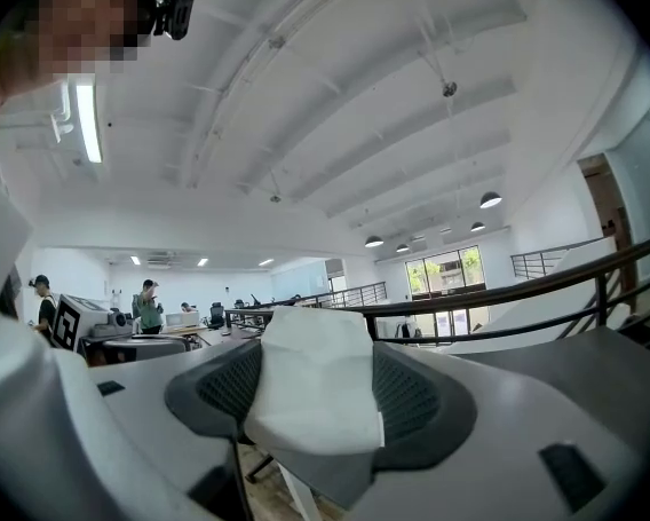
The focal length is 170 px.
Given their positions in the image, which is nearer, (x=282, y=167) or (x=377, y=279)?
(x=282, y=167)

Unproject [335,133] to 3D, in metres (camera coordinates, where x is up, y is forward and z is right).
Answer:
(2.451, 2.894, 0.227)

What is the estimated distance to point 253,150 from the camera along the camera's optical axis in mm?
2821

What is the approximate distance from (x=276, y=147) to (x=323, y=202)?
2744mm

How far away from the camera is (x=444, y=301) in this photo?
0.787 metres

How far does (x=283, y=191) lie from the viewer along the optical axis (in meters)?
4.618

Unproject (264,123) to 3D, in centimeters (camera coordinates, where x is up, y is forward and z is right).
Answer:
(226.5, 230.4, -96.8)

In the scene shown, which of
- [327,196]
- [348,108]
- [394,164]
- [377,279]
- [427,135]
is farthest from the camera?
[377,279]

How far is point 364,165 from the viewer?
3.934 meters

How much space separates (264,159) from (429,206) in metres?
5.660

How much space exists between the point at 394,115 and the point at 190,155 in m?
3.658

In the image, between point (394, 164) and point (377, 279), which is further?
point (377, 279)

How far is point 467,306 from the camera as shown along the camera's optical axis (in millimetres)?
733

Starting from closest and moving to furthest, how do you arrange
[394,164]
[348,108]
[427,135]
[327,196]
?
[348,108] → [427,135] → [394,164] → [327,196]

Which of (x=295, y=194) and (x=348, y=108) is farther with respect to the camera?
(x=295, y=194)

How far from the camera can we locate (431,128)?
274.8 centimetres

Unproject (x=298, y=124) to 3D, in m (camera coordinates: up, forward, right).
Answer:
(2.324, 2.473, -0.439)

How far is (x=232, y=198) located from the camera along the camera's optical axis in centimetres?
367.4

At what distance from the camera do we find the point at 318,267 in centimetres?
668.6

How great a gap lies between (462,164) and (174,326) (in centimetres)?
780.2

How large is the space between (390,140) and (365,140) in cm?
52.2

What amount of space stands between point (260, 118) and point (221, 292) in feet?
20.280

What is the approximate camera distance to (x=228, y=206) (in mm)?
3570
